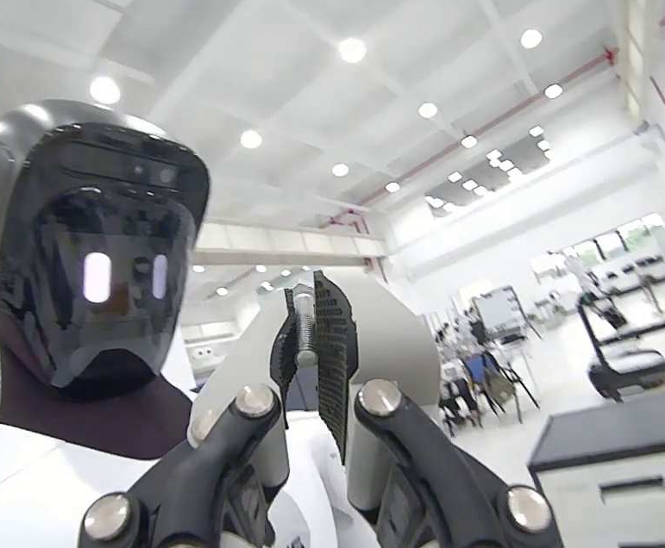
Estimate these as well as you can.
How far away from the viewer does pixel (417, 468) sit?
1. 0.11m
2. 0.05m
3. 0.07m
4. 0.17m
3. 0.07m

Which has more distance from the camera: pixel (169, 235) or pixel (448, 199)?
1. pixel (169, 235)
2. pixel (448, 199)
2. pixel (448, 199)

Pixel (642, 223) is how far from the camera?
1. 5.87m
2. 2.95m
1. 5.87m

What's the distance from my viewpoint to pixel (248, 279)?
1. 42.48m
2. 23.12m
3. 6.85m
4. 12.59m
3. 6.85m

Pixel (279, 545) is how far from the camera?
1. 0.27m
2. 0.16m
1. 0.27m

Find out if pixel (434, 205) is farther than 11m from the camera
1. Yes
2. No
2. No

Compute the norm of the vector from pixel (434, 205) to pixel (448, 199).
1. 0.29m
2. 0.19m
1. 0.29m

